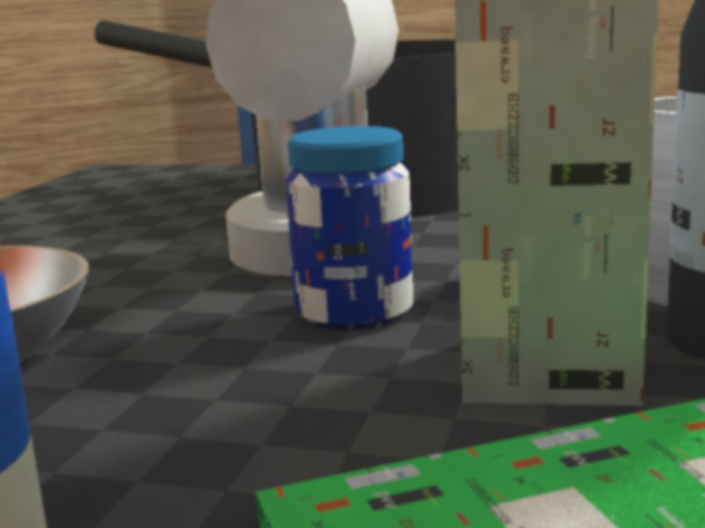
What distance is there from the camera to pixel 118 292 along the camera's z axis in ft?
1.780

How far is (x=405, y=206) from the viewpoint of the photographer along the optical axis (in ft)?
1.501

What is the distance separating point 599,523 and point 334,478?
0.085 meters

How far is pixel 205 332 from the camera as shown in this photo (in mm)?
471

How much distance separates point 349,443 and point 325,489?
52 mm

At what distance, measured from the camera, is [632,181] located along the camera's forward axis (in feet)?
1.119

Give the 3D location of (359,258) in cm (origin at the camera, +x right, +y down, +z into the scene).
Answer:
(0.3, -0.3, 44.6)

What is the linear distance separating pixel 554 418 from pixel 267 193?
10.51 inches

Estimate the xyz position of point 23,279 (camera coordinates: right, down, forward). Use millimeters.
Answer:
(-174, 8, 491)

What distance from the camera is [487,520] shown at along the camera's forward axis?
27.8cm

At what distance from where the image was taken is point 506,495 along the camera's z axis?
0.290 metres

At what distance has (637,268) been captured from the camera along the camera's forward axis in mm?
350

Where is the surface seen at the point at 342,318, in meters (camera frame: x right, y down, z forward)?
(-0.005, 0.027, 0.455)

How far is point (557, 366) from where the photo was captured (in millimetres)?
366

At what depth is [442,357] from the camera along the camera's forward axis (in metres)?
0.424
